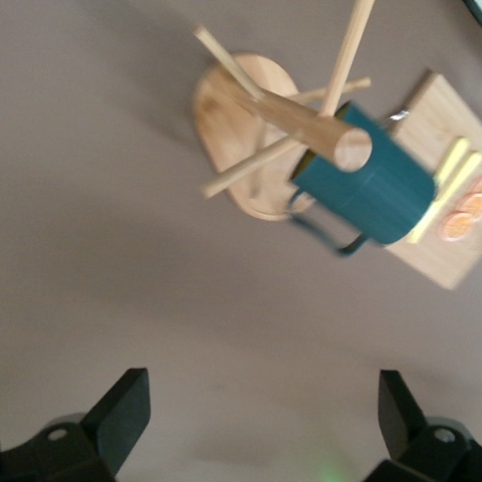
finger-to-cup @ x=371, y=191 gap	16.9cm.
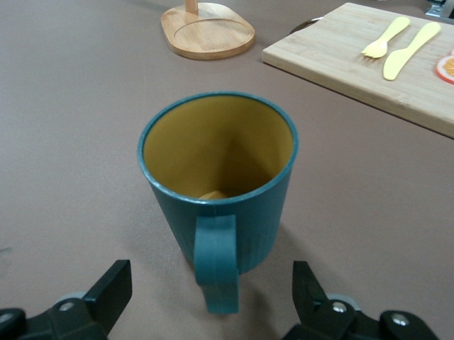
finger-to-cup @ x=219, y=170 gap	8.2cm.
